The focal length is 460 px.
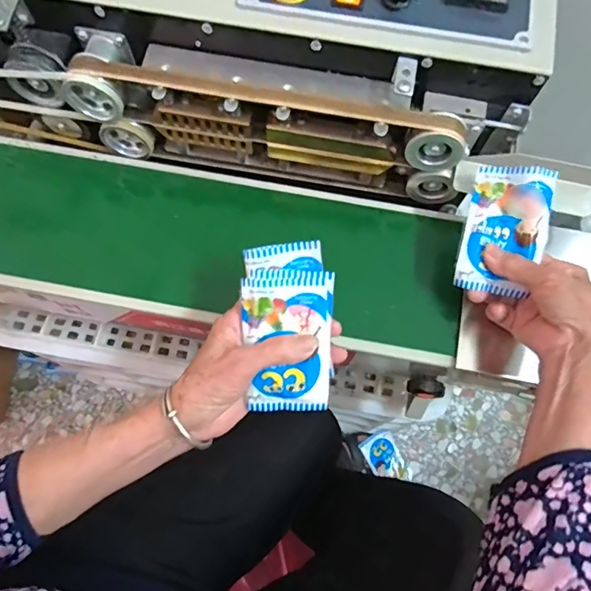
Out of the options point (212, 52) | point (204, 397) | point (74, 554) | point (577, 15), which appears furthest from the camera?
point (577, 15)

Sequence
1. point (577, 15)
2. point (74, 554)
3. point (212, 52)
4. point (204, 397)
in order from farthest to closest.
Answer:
point (577, 15)
point (212, 52)
point (74, 554)
point (204, 397)

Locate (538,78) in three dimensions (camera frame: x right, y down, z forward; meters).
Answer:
(0.189, -0.166, 0.383)

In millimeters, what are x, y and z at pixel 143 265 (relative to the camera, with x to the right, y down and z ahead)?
(-399, -70, 1212)

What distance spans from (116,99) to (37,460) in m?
0.31

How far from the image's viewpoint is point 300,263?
34.5cm

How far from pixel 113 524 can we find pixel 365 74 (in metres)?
0.44

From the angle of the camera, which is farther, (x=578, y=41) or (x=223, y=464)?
(x=578, y=41)

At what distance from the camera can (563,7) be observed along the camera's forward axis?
2.258ft

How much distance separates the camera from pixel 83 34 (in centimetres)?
42.1

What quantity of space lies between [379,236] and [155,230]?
0.79 metres

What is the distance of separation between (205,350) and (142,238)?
3.000ft

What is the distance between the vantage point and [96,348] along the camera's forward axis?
1.836 ft

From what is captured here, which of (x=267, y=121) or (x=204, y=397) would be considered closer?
(x=204, y=397)

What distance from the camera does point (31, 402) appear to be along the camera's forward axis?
82.7 centimetres

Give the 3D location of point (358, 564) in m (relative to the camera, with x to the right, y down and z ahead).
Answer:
(0.055, 0.240, 0.389)

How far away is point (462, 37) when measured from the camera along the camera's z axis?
0.39 meters

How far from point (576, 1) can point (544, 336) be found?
22.52 inches

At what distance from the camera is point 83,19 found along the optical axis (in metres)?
0.41

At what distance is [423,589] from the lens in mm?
347

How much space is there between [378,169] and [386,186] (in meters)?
0.04

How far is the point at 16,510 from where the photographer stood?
313 mm

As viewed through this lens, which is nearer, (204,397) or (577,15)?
(204,397)
